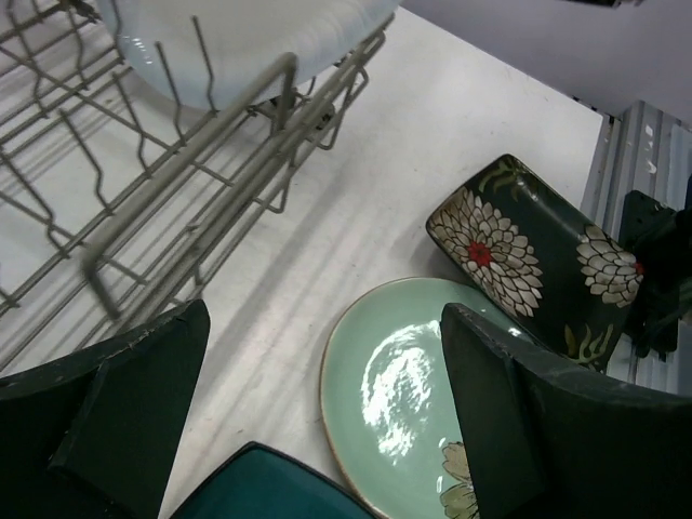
farther object (the spot at (x=196, y=408) | the spot at (x=434, y=25)): spot at (x=434, y=25)
farther object (the spot at (x=261, y=408) | the spot at (x=571, y=65)): spot at (x=571, y=65)
farther object (the spot at (x=536, y=380) | the spot at (x=464, y=362)): spot at (x=464, y=362)
lens-to-spot at (x=378, y=279) distance (centimetres): 39
true distance the spot at (x=434, y=25) to the spot at (x=196, y=408) (centimetres): 62
